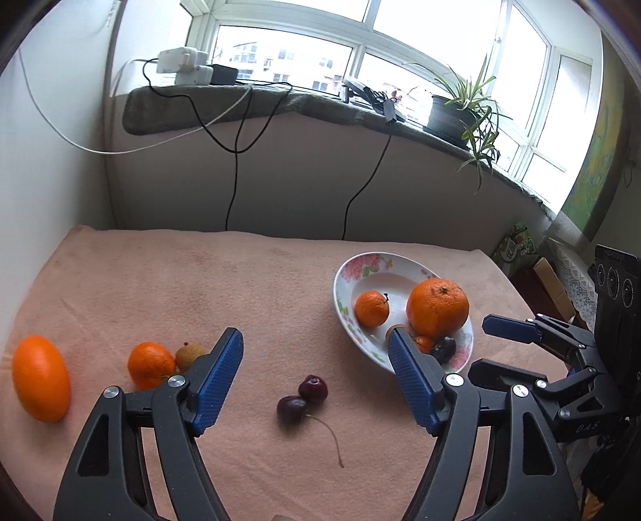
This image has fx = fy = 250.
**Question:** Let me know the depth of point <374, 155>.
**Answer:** 432 mm from the camera.

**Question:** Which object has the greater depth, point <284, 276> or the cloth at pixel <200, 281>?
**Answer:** My answer is point <284, 276>.

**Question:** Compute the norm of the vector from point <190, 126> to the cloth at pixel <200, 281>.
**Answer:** Around 269 mm, point to point.

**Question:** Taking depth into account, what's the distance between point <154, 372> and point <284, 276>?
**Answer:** 180 mm

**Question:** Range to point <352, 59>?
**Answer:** Depth: 861 mm.

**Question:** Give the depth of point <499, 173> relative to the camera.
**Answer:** I'd say 530 mm.

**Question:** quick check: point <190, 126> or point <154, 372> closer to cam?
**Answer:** Point <154, 372> is in front.

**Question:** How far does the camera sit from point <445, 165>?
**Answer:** 482 mm.

